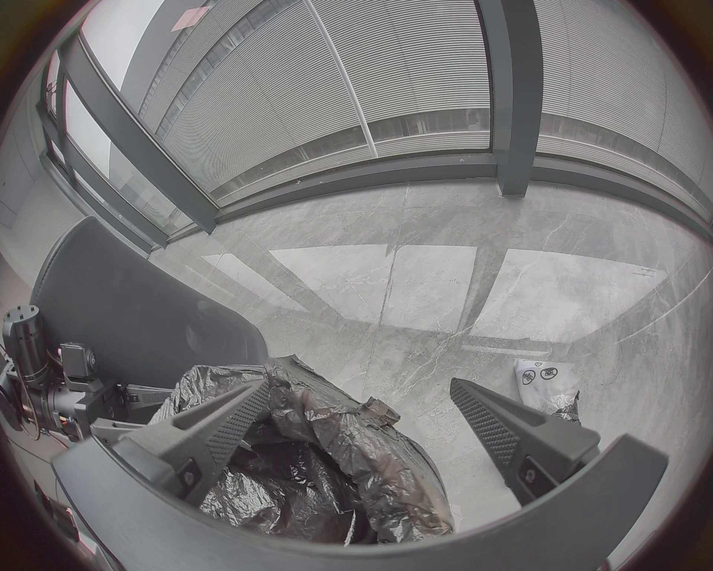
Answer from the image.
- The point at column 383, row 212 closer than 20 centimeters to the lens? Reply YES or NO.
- NO
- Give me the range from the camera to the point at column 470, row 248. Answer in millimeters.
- Around 358 millimeters.
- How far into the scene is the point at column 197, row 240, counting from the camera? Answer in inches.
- The depth is 43.3 inches.
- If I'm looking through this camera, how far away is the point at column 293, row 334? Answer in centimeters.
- Depth: 41.9 centimeters.
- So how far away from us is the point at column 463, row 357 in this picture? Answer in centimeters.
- I'd say 27.5 centimeters.
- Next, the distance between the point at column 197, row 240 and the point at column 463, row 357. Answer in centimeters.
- 159.2 centimeters
